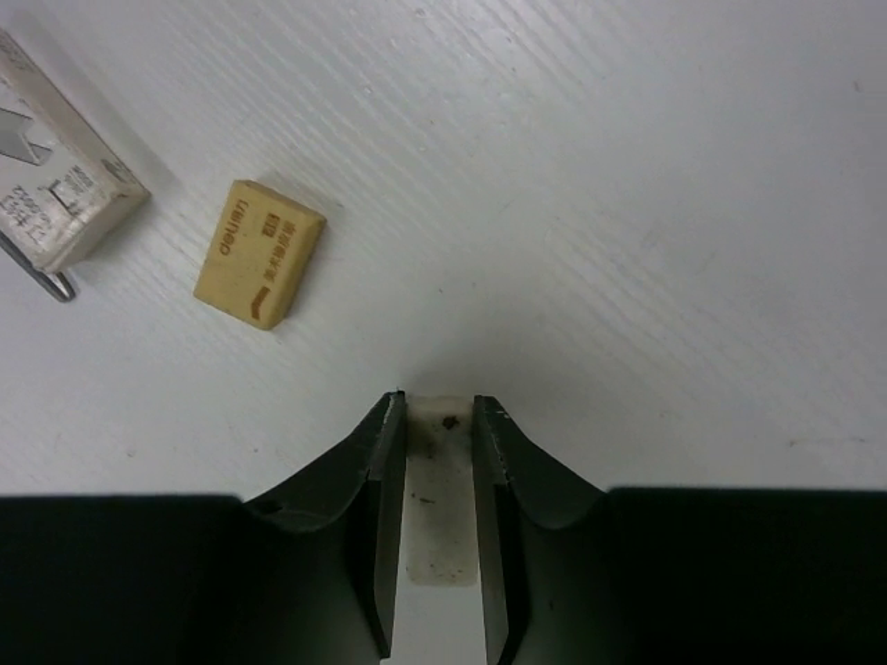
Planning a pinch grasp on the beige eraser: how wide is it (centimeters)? roughly 2.3 cm
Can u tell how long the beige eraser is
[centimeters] I'd guess 3.3 cm.
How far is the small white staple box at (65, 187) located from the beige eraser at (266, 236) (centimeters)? That's roughly 5.0 cm.
